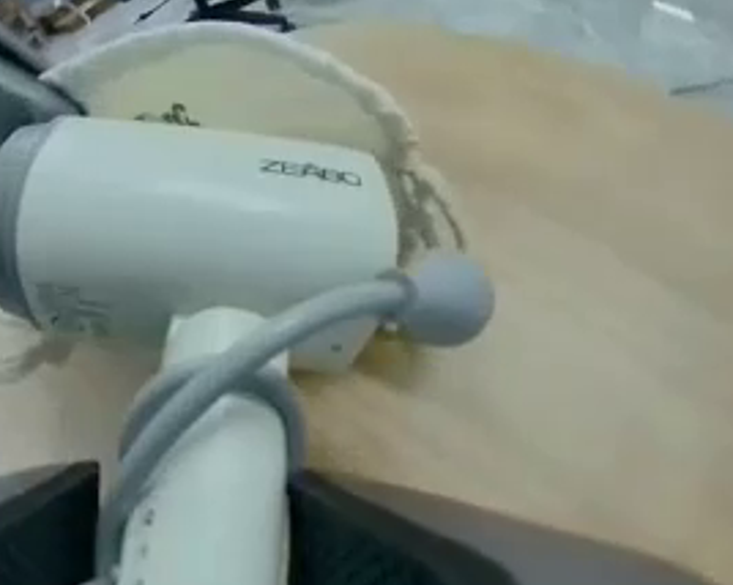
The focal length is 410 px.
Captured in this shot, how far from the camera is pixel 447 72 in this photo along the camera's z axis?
30.1 cm

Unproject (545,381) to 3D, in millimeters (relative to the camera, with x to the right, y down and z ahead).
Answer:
(77, 37, 182)

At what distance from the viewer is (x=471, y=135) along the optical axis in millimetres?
262

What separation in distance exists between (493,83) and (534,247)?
14.1 cm

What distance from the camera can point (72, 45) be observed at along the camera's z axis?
6.519 feet

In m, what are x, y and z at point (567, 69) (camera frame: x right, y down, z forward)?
(0.152, -0.152, 0.285)

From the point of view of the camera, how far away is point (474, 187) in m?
0.240

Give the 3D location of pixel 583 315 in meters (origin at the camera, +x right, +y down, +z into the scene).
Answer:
(0.099, 0.011, 0.195)

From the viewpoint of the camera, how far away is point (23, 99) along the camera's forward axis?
109mm

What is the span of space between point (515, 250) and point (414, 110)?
0.127 metres

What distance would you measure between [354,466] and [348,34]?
365 millimetres

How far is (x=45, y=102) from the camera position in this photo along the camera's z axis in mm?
115

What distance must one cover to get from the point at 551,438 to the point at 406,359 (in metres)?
0.068

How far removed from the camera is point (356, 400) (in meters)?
0.186

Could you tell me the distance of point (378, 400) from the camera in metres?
0.185

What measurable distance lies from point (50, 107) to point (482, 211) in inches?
8.41

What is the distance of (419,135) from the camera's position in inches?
10.55
